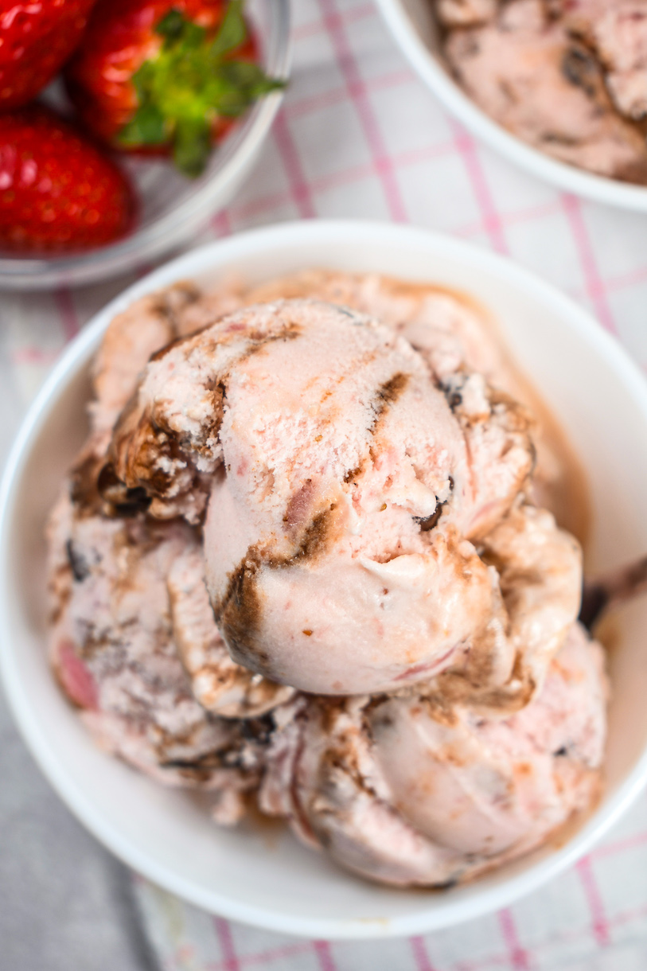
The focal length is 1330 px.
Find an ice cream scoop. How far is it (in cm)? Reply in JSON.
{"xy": [330, 493], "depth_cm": 20.7}
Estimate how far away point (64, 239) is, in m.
0.292
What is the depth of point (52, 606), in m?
0.268
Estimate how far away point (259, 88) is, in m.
0.283
